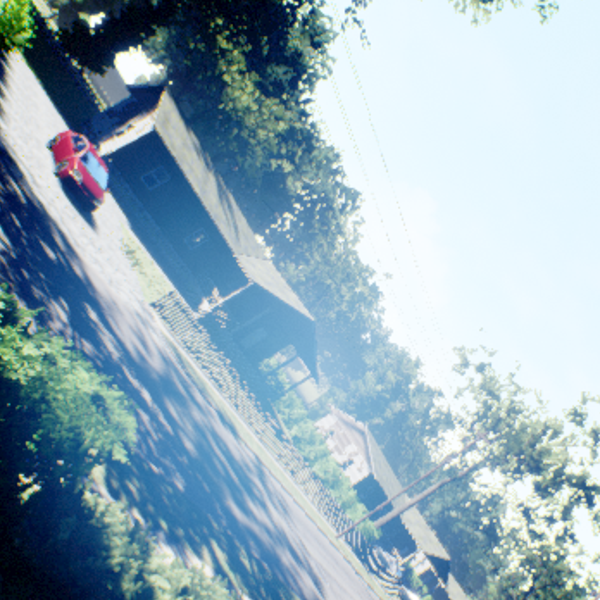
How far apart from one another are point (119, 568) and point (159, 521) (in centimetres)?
367

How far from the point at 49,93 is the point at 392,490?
160 ft

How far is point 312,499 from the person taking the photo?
3462 centimetres

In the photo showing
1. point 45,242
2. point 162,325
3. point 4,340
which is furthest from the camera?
point 162,325

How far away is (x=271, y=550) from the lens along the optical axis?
17.7 meters

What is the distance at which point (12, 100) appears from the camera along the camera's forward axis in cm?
2510

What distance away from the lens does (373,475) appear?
5639cm

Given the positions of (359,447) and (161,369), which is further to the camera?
(359,447)

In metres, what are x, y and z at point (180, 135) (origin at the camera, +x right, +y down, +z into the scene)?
(-7.64, -10.77, 39.09)

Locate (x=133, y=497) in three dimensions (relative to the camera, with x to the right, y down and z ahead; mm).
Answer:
(-3018, 3709, 10523)

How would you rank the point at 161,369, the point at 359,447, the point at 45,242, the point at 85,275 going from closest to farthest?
the point at 45,242 → the point at 85,275 → the point at 161,369 → the point at 359,447

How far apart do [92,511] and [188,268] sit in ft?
115

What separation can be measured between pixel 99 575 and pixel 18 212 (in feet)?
36.5

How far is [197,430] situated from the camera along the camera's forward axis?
18713mm

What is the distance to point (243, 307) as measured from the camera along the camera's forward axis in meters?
44.9

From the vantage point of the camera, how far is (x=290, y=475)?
3242 centimetres

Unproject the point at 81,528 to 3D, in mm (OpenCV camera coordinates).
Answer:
(-2592, 2799, 6927)

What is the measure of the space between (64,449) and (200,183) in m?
34.6

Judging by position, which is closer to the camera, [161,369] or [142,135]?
[161,369]

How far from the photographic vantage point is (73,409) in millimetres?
6254

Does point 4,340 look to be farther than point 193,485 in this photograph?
No

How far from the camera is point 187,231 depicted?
40.4m

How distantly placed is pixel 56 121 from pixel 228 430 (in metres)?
20.7
